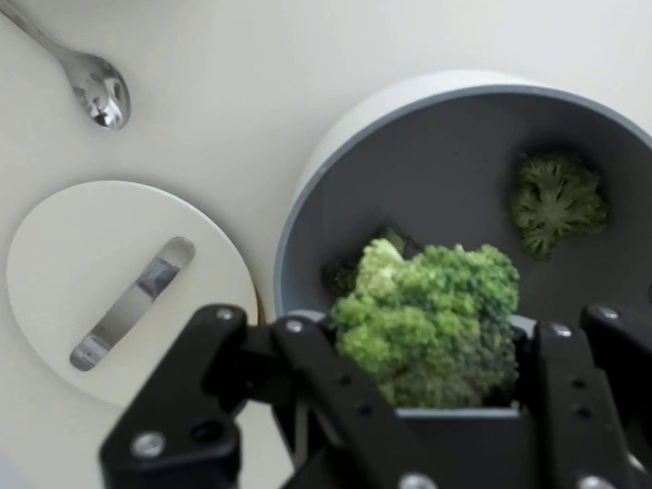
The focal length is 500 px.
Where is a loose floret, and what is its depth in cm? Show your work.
Location: (557, 204)
Edges: (538, 154), (569, 235)
Apparent span = √((569 − 538)² + (235 − 154)²) = 87 px
True span ≈ 5.8 cm
Depth = focal length × true span ÷ apparent span = 500 × 5.8 ÷ 87 = 33.3 cm
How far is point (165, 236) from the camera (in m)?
0.36
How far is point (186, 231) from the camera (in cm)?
36.0
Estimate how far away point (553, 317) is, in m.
0.35
